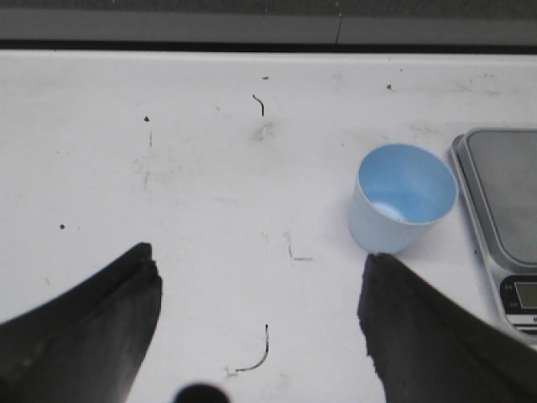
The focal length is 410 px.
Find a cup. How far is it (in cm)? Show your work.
Pixel: (405, 188)
Edges: (351, 232), (437, 157)
Apparent size = sqrt((437 - 351)**2 + (232 - 157)**2) = 114 px
Actual size ~ 9.4 cm
Depth = focal length * actual size / apparent size = 410 * 9.4 / 114 = 33.8 cm
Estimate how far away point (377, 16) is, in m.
0.47
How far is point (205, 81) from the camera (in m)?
0.48
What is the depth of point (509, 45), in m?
0.52
